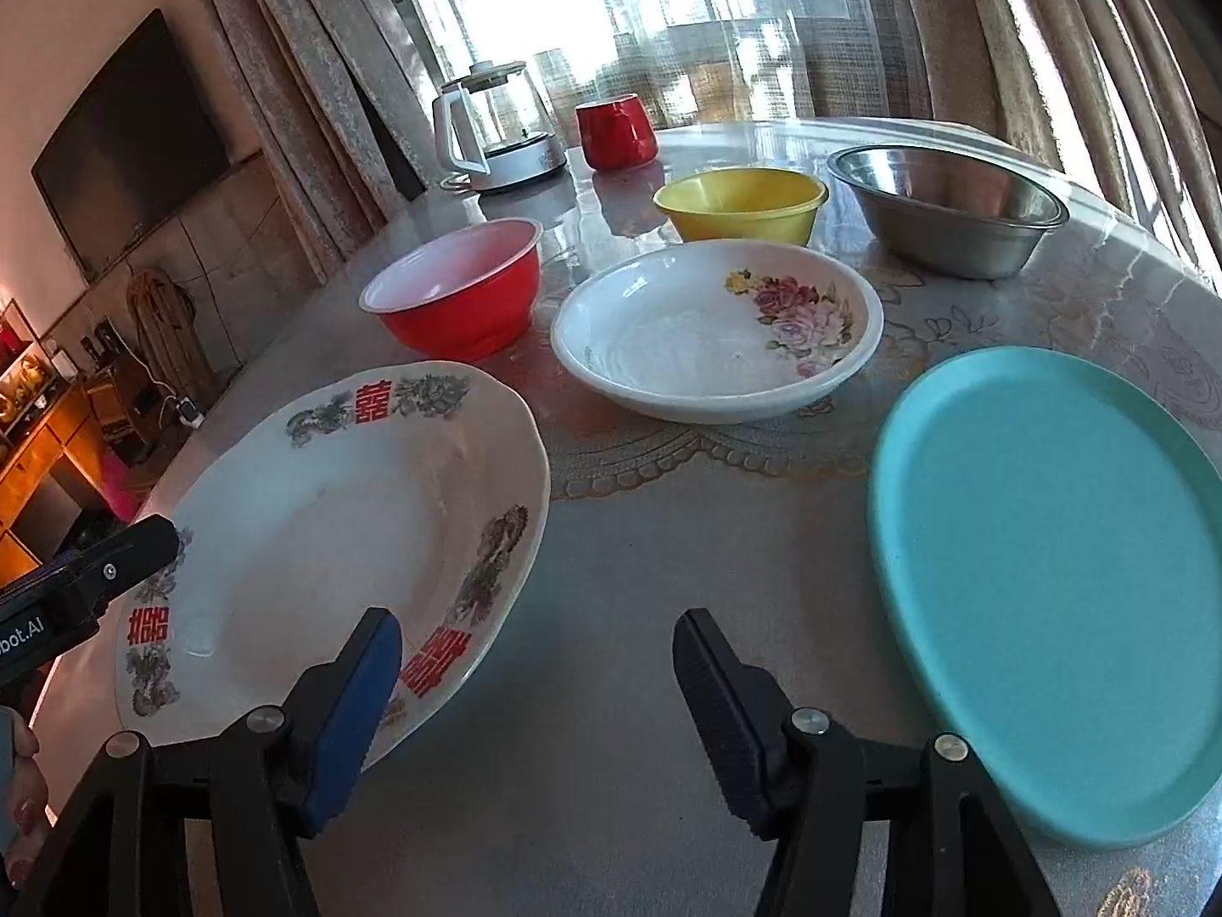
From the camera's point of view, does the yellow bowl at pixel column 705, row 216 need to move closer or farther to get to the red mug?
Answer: farther
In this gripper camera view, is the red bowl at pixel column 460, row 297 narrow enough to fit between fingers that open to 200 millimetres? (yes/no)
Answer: yes
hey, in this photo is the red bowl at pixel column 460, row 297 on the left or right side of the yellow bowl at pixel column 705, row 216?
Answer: left
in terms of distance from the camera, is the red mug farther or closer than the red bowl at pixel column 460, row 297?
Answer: farther
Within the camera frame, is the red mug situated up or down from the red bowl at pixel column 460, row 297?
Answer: up
